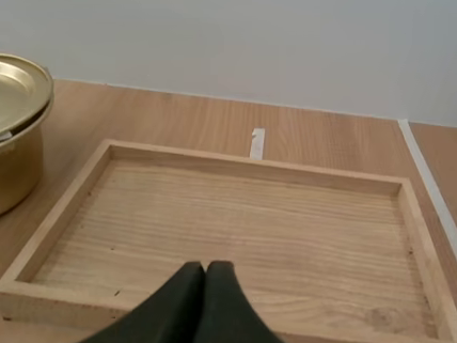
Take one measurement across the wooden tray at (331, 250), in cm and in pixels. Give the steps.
Physical size ~ 26.0 cm
Edges: (37, 228), (446, 282)
Size in the image = sqrt((446 - 37)**2 + (282 - 228)**2) = 413 px
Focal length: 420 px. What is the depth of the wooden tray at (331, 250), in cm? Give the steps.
Depth = focal length * physical size / size in the image = 420 * 26.0 / 413 = 26.4 cm
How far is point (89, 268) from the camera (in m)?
0.259
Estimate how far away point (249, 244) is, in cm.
29.0
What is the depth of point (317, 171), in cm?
34.3
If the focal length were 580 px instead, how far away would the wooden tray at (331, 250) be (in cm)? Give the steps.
Depth = focal length * physical size / size in the image = 580 * 26.0 / 413 = 36.5 cm
